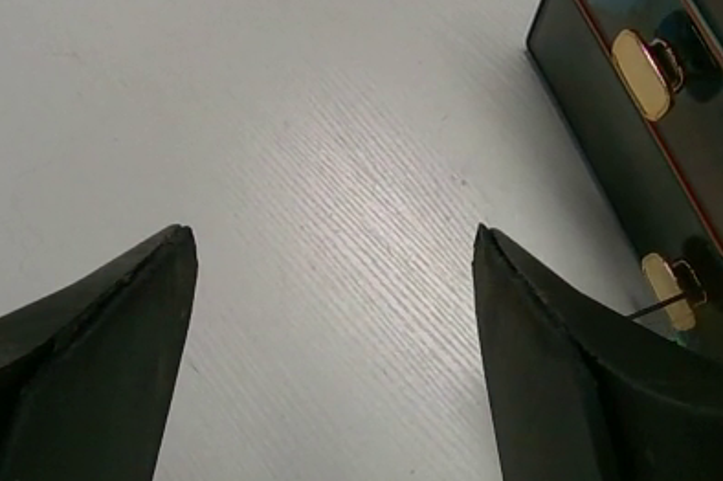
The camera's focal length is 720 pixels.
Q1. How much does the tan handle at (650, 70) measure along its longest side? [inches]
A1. 1.4 inches.

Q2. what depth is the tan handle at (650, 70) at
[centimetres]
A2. 29.0 centimetres.

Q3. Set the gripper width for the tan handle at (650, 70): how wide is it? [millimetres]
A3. 23 millimetres.

